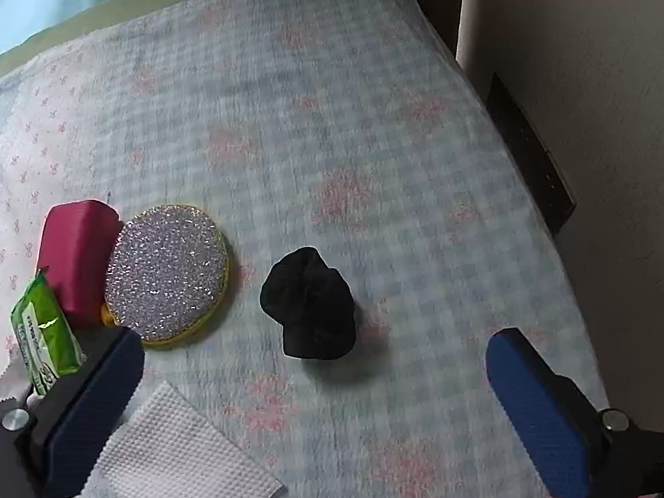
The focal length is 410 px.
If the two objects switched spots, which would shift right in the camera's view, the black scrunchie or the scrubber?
the scrubber
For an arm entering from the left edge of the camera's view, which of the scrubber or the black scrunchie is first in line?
the scrubber
